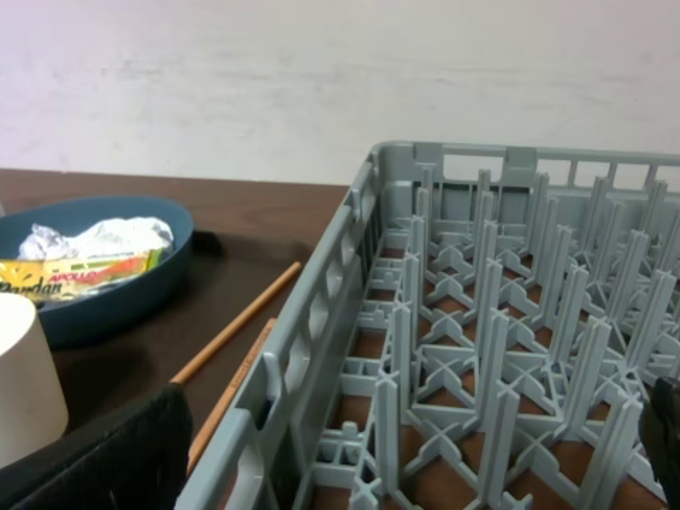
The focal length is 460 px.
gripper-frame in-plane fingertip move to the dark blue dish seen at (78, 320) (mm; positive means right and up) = (-236, -107)
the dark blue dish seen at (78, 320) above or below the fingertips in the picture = above
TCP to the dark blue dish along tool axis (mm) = 200
